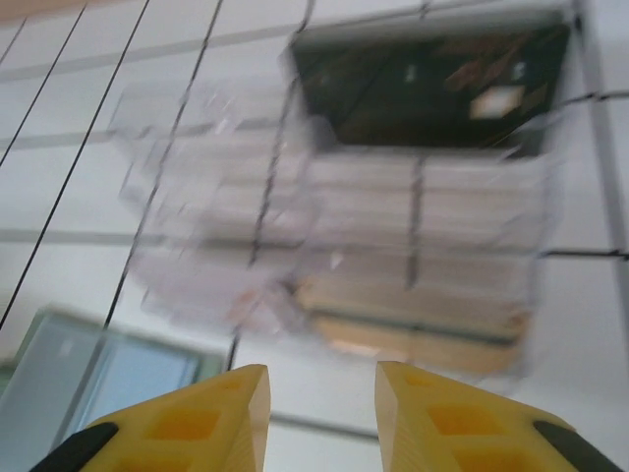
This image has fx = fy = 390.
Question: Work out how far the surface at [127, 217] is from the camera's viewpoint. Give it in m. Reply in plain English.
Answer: Looking through the camera, the surface at [127, 217] is about 0.296 m away.

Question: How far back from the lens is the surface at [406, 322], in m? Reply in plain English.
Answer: Along the camera's viewing axis, the surface at [406, 322] is 0.159 m out.

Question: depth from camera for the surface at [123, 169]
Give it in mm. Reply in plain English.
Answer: The estimated depth of the surface at [123, 169] from the camera is 321 mm.

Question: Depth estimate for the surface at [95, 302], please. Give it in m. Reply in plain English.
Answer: The surface at [95, 302] has a depth from the camera of 0.272 m.

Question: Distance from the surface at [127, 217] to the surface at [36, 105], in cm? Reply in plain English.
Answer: The distance from the surface at [36, 105] to the surface at [127, 217] is 21.9 cm.

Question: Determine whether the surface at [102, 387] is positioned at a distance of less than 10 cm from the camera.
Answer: Nope.

